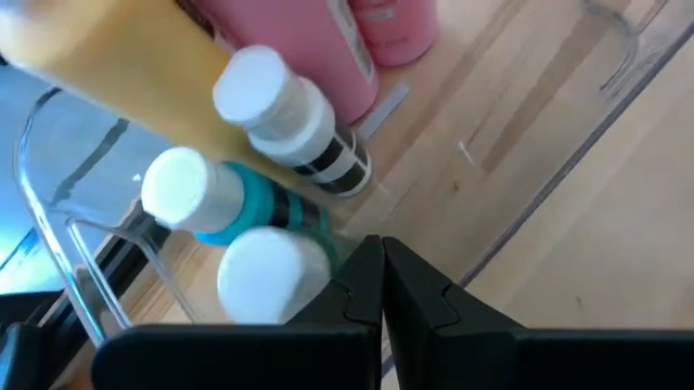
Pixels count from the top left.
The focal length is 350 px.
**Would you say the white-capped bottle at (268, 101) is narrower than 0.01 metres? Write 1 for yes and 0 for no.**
0

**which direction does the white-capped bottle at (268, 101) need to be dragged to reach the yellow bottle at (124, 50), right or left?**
Left

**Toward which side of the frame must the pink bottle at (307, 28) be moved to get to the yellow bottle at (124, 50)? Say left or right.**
Left

